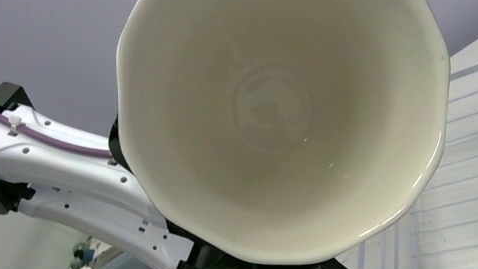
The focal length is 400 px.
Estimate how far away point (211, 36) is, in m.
0.117
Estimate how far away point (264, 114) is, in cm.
13.8
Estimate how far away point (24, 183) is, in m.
0.423
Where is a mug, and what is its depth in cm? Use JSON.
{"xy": [284, 60], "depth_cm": 13.2}
